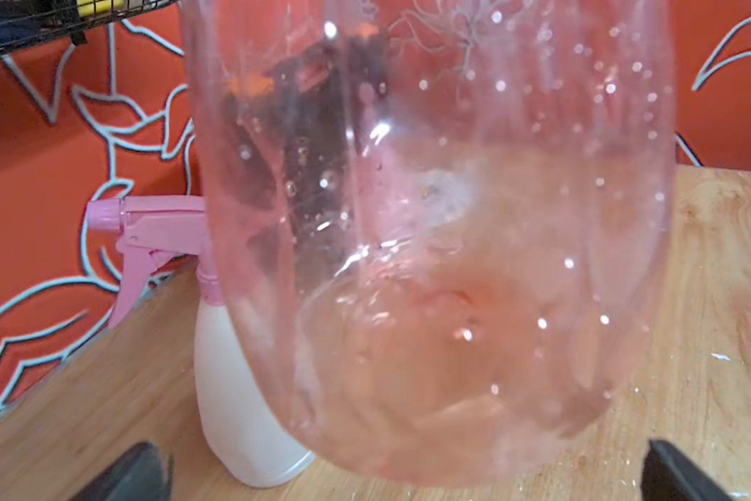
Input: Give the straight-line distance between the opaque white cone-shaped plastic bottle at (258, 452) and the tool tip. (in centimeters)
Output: 25.4 cm
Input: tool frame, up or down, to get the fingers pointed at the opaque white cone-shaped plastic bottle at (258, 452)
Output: down
